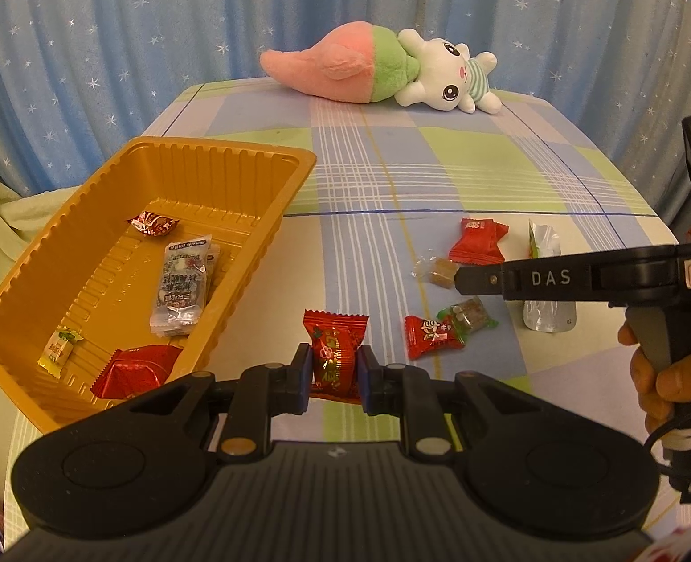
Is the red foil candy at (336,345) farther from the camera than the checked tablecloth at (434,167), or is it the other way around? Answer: That's the checked tablecloth.
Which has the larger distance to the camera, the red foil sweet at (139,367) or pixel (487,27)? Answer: Pixel (487,27), it's more distant.
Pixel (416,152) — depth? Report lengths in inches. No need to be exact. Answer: Roughly 15 inches.
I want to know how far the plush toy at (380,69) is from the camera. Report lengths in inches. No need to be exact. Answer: The plush toy at (380,69) sits about 15 inches away.
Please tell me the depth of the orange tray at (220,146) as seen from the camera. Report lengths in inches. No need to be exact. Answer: 11 inches, roughly.
